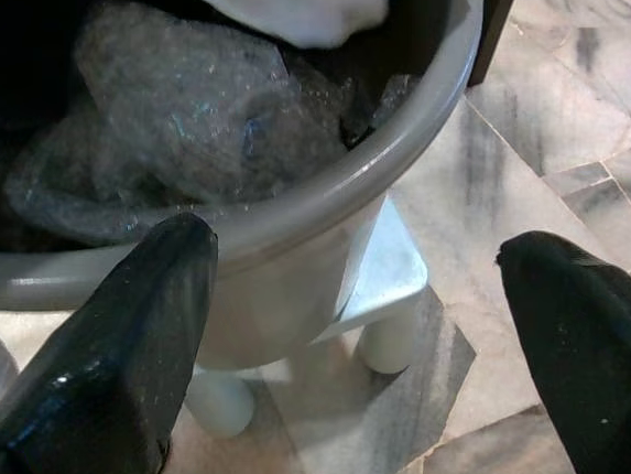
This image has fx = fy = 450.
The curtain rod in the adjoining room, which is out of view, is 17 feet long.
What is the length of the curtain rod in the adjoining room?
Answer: The curtain rod is 17 feet long.
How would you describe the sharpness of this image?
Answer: Somewhat soft and grainy
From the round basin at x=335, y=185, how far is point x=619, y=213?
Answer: 87.0 cm
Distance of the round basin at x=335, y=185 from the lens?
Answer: 14.3 cm
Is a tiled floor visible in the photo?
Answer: Yes, it is
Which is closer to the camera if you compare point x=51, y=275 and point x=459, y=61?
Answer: Point x=51, y=275
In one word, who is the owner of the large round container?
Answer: Unknown
